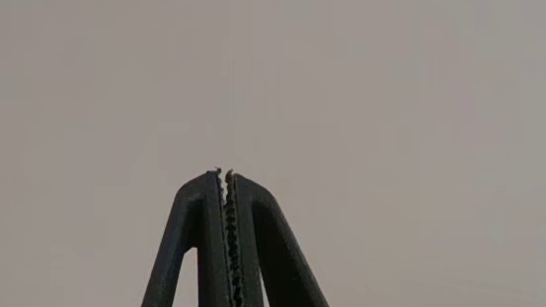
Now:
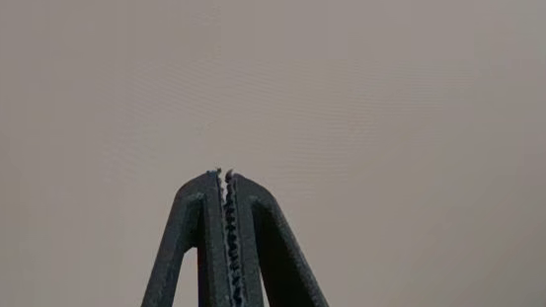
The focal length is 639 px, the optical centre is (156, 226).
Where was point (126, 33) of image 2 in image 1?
[78, 290]
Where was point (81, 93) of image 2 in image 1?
out of view
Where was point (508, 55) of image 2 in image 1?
out of view
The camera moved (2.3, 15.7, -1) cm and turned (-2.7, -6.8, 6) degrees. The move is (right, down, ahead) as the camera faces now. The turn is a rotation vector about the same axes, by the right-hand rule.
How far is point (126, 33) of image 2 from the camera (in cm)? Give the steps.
Same point in image 1: (78, 290)
Lens distortion: small
Without the rotation = (78, 290) rotated by (2.7, 6.8, -6) degrees = (160, 263)
Shift in y = 263 − 33 = 230 px
Pixels from centre = 263 − 226 = 37 px
Depth = (focal length × move down − pixels from centre × move ahead) ÷ shift = (639 × 15.7 − 37 × (-1)) ÷ 230 = (10032.3 − (-37)) ÷ 230 = 10069.3 ÷ 230 = 43.8 cm
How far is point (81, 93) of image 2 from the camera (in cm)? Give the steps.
Same point in image 1: out of view, so can't triangulate
Estimated depth ≈ 46.0 cm
